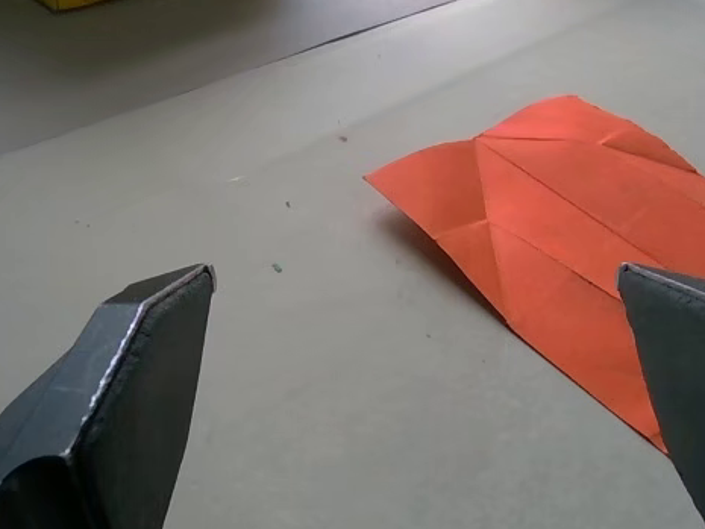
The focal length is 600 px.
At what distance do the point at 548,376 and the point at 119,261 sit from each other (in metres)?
0.13

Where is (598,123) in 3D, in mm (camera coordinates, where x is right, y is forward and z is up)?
(113, 269, 65)

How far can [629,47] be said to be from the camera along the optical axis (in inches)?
13.06

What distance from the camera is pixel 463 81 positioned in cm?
28.1

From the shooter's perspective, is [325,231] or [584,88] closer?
[325,231]

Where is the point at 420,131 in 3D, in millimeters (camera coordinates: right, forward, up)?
(29, 251, 57)

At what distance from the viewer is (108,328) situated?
0.07m

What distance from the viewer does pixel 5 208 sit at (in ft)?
0.61

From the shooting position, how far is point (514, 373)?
17.7cm

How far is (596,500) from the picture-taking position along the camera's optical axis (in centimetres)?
15.3

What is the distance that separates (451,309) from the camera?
0.19 meters

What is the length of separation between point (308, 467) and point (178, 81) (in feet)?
0.55

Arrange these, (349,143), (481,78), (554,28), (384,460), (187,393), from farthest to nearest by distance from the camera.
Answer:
(554,28) → (481,78) → (349,143) → (384,460) → (187,393)

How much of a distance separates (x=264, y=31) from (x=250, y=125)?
73mm

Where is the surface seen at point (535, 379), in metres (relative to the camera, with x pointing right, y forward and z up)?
(0.054, 0.176, -0.034)

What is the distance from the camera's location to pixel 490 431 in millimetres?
163

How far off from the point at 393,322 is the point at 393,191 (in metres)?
0.05

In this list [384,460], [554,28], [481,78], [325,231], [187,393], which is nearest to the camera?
[187,393]

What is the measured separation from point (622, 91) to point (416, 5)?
12.1 cm

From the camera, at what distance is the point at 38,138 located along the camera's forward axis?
0.21m

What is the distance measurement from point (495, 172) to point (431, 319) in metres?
0.08

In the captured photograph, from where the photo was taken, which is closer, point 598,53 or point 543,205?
point 543,205

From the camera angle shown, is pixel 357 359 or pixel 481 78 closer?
pixel 357 359
